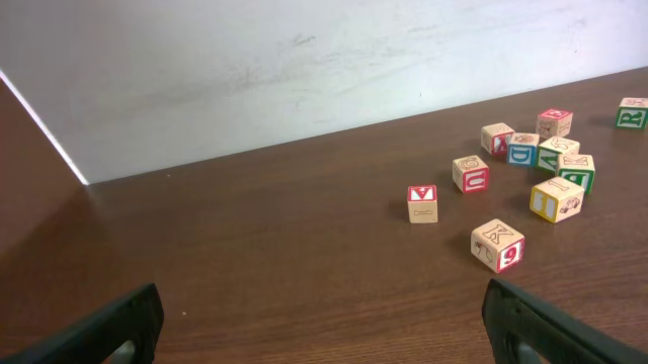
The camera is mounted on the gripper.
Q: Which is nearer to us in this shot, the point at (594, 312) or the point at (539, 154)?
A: point at (594, 312)
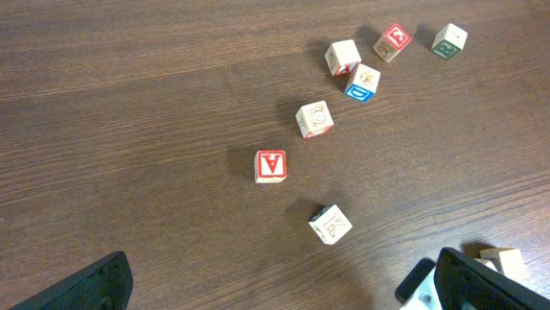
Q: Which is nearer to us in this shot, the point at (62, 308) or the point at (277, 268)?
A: point at (62, 308)
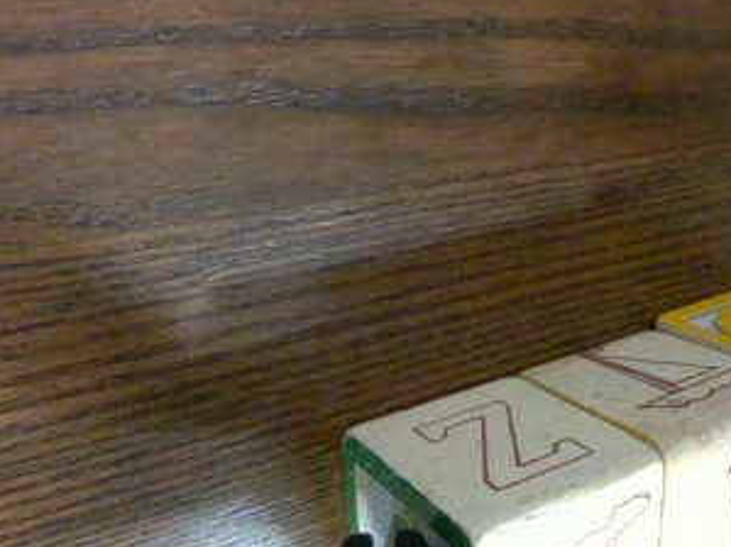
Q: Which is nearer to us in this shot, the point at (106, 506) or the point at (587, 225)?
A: point at (106, 506)
